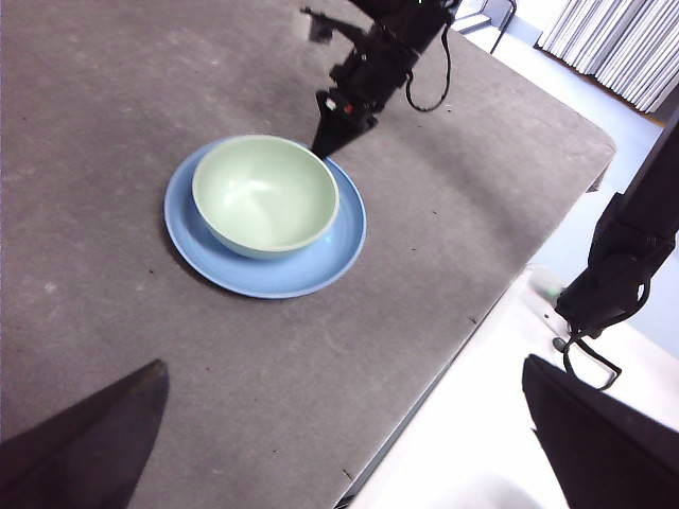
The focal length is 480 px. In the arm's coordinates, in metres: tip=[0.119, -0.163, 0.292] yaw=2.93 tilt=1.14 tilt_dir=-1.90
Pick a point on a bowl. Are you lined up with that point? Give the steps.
Bowl: pixel (265, 193)
Going straight down, the gripper lands: below the image
Offset right in the image ≈ -0.032 m
Offset up in the image ≈ 0.345 m
Image right, in the arm's axes = (cos(yaw), sin(yaw)) = (cos(2.93), sin(2.93)) = (-0.978, 0.210)
Image up, in the arm's axes = (-sin(yaw), cos(yaw)) = (-0.210, -0.978)
Move = offset right × image right + offset up × image up = -0.032 × (-0.978, 0.210) + 0.345 × (-0.210, -0.978) = (-0.041, -0.344) m
New position = tip + move = (0.119, -0.163) + (-0.041, -0.344) = (0.078, -0.507) m
Distance to move = √((-0.041)² + (-0.344)²) = 0.346 m
Lined up (within 0.02 m)? 0.346 ≥ 0.02, so no
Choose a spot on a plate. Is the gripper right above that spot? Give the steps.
Plate: pixel (308, 270)
Going straight down, the gripper lands: below the image
Offset right in the image ≈ 0.023 m
Offset up in the image ≈ 0.264 m
Image right, in the arm's axes = (cos(yaw), sin(yaw)) = (cos(2.93), sin(2.93)) = (-0.978, 0.210)
Image up, in the arm's axes = (-sin(yaw), cos(yaw)) = (-0.210, -0.978)
Move = offset right × image right + offset up × image up = 0.023 × (-0.978, 0.210) + 0.264 × (-0.210, -0.978) = (-0.078, -0.253) m
New position = tip + move = (0.119, -0.163) + (-0.078, -0.253) = (0.041, -0.416) m
Distance to move = √((-0.078)² + (-0.253)²) = 0.265 m
Lined up (within 0.02 m)? 0.265 ≥ 0.02, so no
